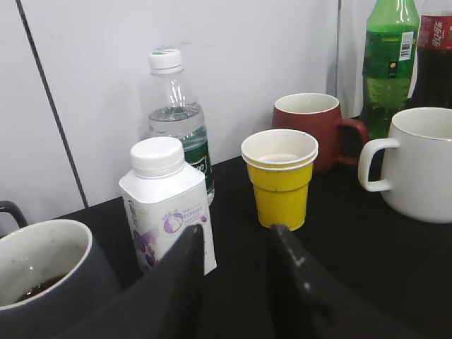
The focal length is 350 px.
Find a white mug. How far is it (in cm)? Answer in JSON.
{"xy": [414, 183], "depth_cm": 32.0}
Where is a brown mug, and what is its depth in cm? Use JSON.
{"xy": [318, 120], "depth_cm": 39.4}
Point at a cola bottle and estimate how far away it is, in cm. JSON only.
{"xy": [433, 85], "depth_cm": 50.6}
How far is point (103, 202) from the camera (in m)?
0.417
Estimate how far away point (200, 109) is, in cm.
35.2
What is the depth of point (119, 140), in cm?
40.6
